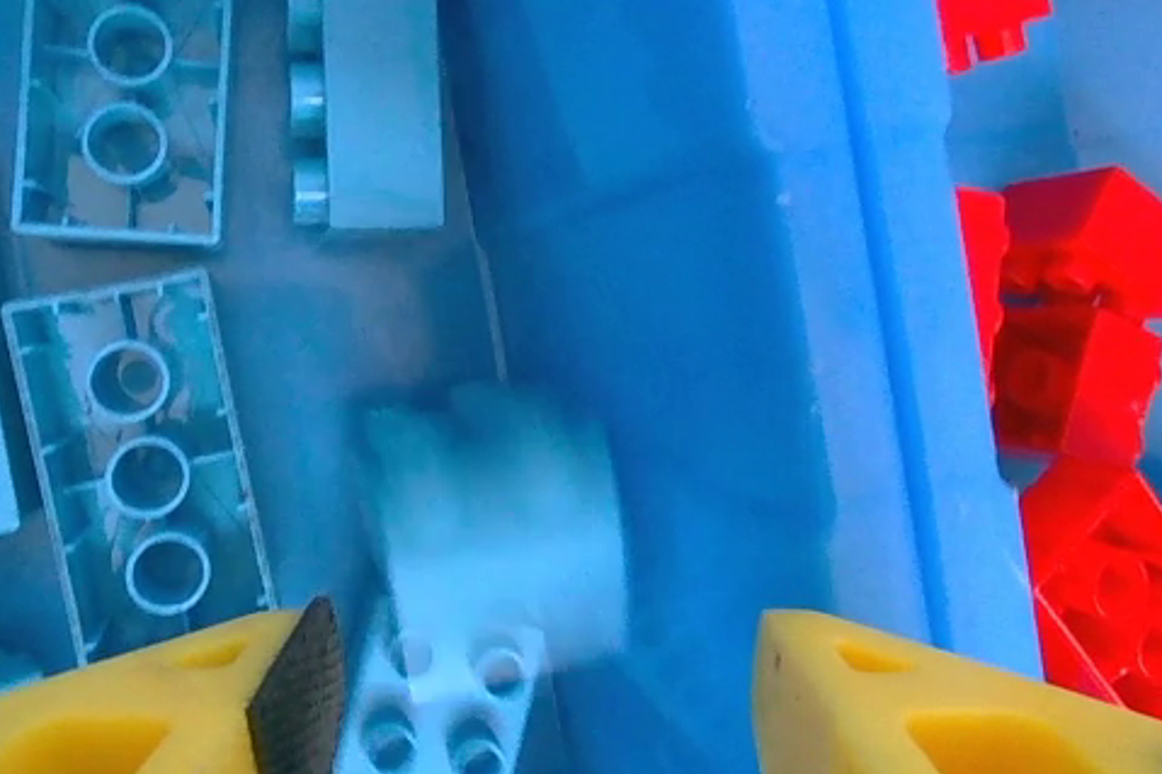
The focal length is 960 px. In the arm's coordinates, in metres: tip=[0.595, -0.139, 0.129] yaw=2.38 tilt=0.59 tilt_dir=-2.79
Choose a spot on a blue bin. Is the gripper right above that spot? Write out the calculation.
Blue bin: pixel (716, 139)
Spot straight below the gripper: (451, 573)
Gap right in the image ≈ 0.017 m
Gap up in the image ≈ 0.052 m
Image right, in the arm's axes = (cos(yaw), sin(yaw)) = (cos(2.38), sin(2.38)) = (-0.724, 0.690)
Image up, in the arm's axes = (-sin(yaw), cos(yaw)) = (-0.690, -0.724)
Move = gap right × image right + gap up × image up = 0.017 × (-0.724, 0.690) + 0.052 × (-0.690, -0.724) = (-0.048, -0.026) m
Goal = tip + move = (0.595, -0.139) + (-0.048, -0.026) = (0.547, -0.165) m
Length of the move = √((-0.048)² + (-0.026)²) = 0.055 m
Lined up (within 0.02 m)? 0.055 ≥ 0.02, so no
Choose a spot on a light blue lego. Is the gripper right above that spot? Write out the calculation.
Light blue lego: pixel (129, 6)
Spot straight below the gripper: (451, 573)
Gap right in the image ≈ -0.048 m
Gap up in the image ≈ 0.087 m
Image right, in the arm's axes = (cos(yaw), sin(yaw)) = (cos(2.38), sin(2.38)) = (-0.724, 0.690)
Image up, in the arm's axes = (-sin(yaw), cos(yaw)) = (-0.690, -0.724)
Move = gap right × image right + gap up × image up = -0.048 × (-0.724, 0.690) + 0.087 × (-0.690, -0.724) = (-0.025, -0.096) m
Goal = tip + move = (0.595, -0.139) + (-0.025, -0.096) = (0.570, -0.235) m
Length of the move = √((-0.025)² + (-0.096)²) = 0.099 m
Lined up (within 0.02 m)? 0.099 ≥ 0.02, so no
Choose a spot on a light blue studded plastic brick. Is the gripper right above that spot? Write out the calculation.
Light blue studded plastic brick: pixel (122, 382)
Spot straight below the gripper: (451, 573)
Gap right in the image ≈ -0.049 m
Gap up in the image ≈ 0.027 m
Image right, in the arm's axes = (cos(yaw), sin(yaw)) = (cos(2.38), sin(2.38)) = (-0.724, 0.690)
Image up, in the arm's axes = (-sin(yaw), cos(yaw)) = (-0.690, -0.724)
Move = gap right × image right + gap up × image up = -0.049 × (-0.724, 0.690) + 0.027 × (-0.690, -0.724) = (0.017, -0.053) m
Goal = tip + move = (0.595, -0.139) + (0.017, -0.053) = (0.612, -0.192) m
Length of the move = √(0.017² + (-0.053)²) = 0.056 m
Lined up (within 0.02 m)? 0.056 ≥ 0.02, so no
